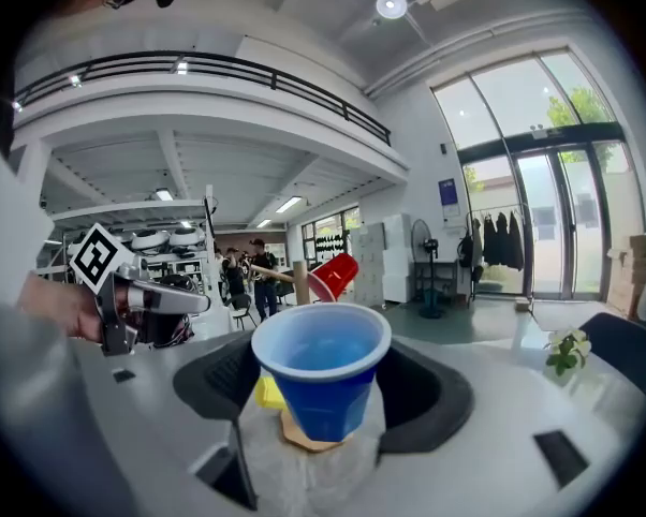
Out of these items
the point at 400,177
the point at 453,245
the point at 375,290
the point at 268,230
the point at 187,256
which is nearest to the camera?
the point at 187,256

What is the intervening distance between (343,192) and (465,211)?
9.427ft

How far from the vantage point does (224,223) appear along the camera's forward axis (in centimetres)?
471.5

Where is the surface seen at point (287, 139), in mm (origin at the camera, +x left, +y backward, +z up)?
(403, -1553, 1338)

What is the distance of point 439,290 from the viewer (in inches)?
97.46

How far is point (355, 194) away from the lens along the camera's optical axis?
393.5 cm

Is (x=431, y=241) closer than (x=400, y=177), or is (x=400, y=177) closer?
(x=431, y=241)

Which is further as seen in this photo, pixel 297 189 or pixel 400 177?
pixel 297 189

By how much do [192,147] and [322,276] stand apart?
2676 millimetres

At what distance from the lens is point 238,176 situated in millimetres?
2609

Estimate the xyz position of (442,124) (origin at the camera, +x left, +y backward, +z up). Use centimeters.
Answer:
(-229.4, -211.8, 253.2)

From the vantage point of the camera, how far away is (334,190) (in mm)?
3926

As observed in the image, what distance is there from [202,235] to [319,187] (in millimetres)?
2994

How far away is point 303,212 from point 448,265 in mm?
4212

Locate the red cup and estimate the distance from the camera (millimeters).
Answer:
[332, 277], 247 millimeters

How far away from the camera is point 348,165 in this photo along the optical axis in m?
2.750

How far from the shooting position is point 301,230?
209.00 inches

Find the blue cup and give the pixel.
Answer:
(322,367)

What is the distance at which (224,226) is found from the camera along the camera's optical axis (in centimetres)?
482.0
